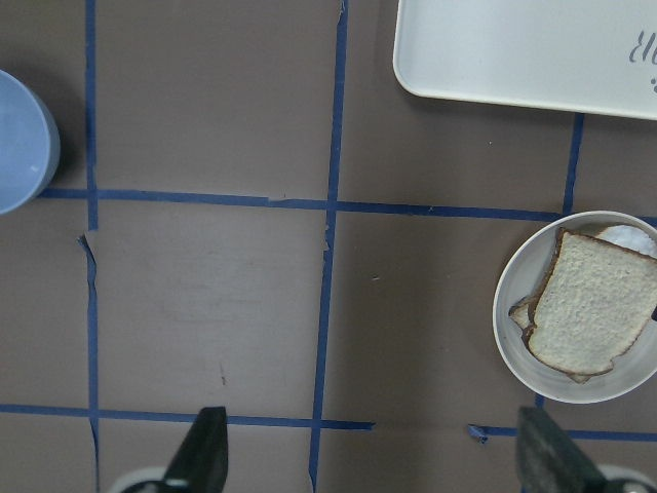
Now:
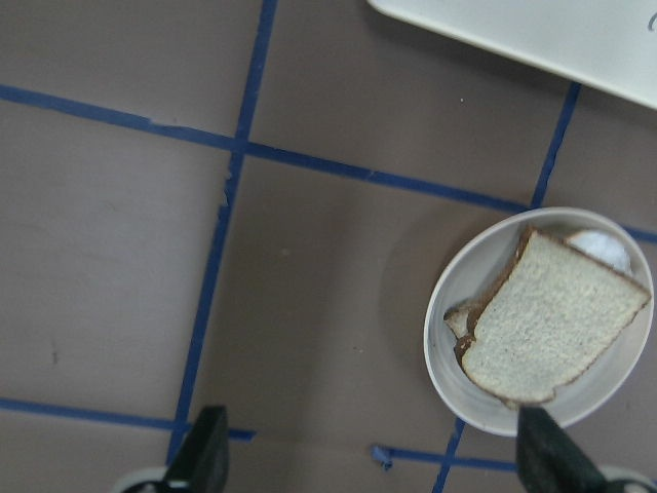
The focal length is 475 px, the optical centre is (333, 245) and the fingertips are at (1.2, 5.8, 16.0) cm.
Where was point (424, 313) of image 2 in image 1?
[491, 312]
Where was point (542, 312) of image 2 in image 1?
[586, 297]
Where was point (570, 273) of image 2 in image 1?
[602, 262]
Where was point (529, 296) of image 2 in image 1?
[572, 285]
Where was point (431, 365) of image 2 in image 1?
[505, 354]
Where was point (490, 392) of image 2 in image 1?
[557, 369]
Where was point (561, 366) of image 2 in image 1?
[613, 340]
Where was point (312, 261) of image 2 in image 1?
[397, 282]
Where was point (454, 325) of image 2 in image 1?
[517, 318]
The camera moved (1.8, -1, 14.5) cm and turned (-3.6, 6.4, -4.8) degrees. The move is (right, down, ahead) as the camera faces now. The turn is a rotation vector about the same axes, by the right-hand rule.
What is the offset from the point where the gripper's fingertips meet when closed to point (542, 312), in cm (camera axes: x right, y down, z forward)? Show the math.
Match in image 1: (586, 297)
Lens distortion: small
Without the rotation = (586, 297) rotated by (3.6, -6.4, 4.8) degrees = (517, 283)
Shift in y = 283 - 312 = -29 px
Pixels from centre = 283 - 245 = 38 px
Depth = (focal length * move down - pixels from centre * move ahead) / shift = (475 * (-1) - 38 * 14.5) / (-29) = (-475 - 551) / (-29) = -1026 / (-29) = 35.4 cm
Right of the camera = (x - centre x) * depth / focal length = (542 - 333) * 35.4 / 475 = 15.6 cm
Down from the camera = (y - centre y) * depth / focal length = (312 - 245) * 35.4 / 475 = 5.0 cm
Offset = (right, down, depth) - fingertips = (15.6, 5.0, 35.4) - (1.2, 5.8, 16.0) = (14.4, -0.8, 19.4) cm
If I closed now, would that point be between the fingertips? no
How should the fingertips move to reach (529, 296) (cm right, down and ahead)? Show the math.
Match in image 1: (572, 285)
Lens distortion: small
Without the rotation = (572, 285) rotated by (3.6, -6.4, 4.8) degrees = (505, 271)
Shift in y = 271 - 296 = -25 px
Pixels from centre = 271 - 245 = 26 px
Depth = (focal length * move down - pixels from centre * move ahead) / shift = (475 * (-1) - 26 * 14.5) / (-25) = (-475 - 377) / (-25) = -852 / (-25) = 34.1 cm
Right of the camera = (x - centre x) * depth / focal length = (529 - 333) * 34.1 / 475 = 14.1 cm
Down from the camera = (y - centre y) * depth / focal length = (296 - 245) * 34.1 / 475 = 3.7 cm
Offset = (right, down, depth) - fingertips = (14.1, 3.7, 34.1) - (1.2, 5.8, 16.0) = (12.9, -2.1, 18.1) cm
If I closed now, would that point be between the fingertips? no
